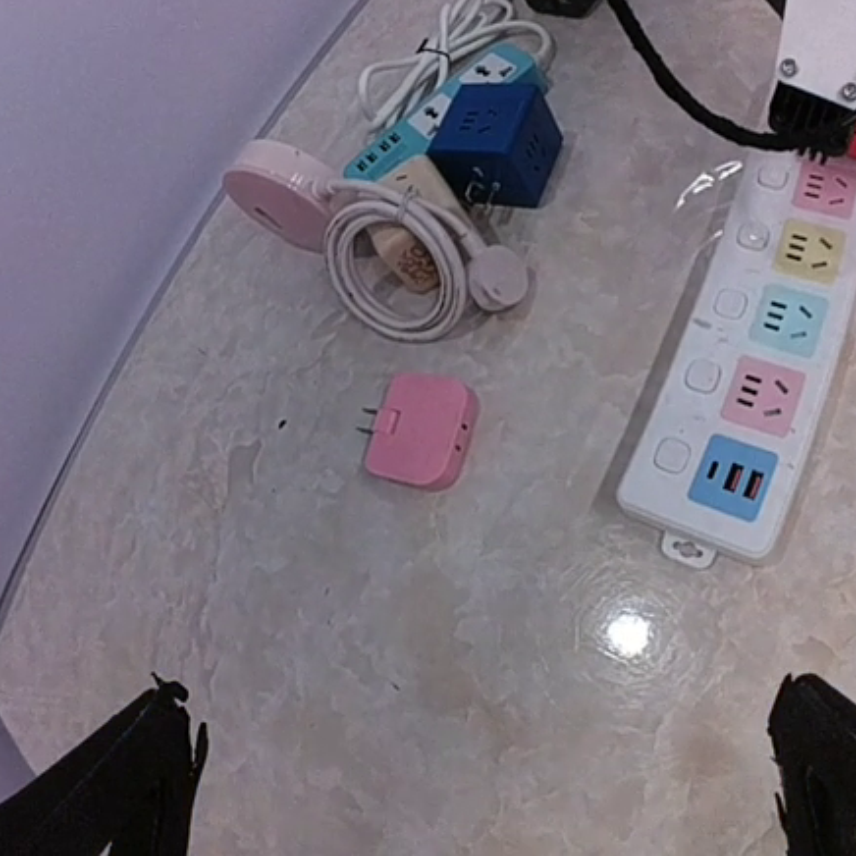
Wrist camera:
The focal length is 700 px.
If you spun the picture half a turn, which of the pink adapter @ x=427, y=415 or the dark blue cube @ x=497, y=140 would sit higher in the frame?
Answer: the pink adapter
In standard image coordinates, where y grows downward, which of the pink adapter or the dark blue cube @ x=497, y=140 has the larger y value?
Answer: the pink adapter
